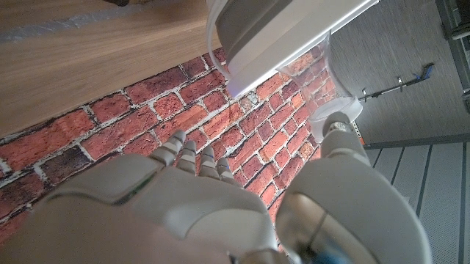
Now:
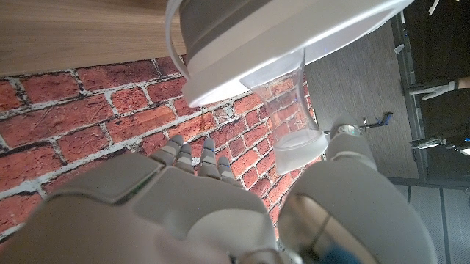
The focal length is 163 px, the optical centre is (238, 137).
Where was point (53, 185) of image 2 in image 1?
hidden
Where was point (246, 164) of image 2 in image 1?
[276, 146]
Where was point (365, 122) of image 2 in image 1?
[400, 81]
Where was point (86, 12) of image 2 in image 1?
[132, 39]
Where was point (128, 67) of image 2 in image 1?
[161, 77]
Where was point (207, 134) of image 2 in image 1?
[237, 124]
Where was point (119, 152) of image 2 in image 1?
hidden
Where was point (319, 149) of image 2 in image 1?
[353, 115]
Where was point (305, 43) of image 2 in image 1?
[332, 25]
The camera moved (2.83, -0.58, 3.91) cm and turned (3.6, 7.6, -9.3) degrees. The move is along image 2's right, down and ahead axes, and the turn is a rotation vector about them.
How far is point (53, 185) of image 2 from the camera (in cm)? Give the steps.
Same point in image 1: hidden, so can't triangulate
Estimated depth ≈ 36.8 cm
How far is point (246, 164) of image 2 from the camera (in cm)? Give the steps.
Same point in image 1: (276, 146)
Lens distortion: small
Without the rotation = (276, 146) rotated by (-3.6, -7.6, 9.3) degrees = (251, 160)
Parallax in x = 251 − 246 = 5 px, too small to triangulate
Estimated depth ≈ 69.4 cm
